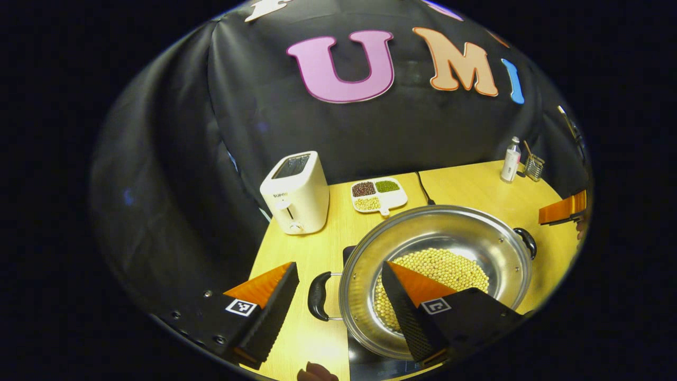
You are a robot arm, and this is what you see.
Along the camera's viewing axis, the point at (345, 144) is 531 millimetres out.
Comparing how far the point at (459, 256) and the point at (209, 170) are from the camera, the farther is the point at (209, 170).
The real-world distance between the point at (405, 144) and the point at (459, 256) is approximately 435 millimetres.
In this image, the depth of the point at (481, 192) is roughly 399 millimetres.
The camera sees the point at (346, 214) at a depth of 454 millimetres.
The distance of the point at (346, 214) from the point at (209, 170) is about 496 millimetres.
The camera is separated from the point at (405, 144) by 518 millimetres.
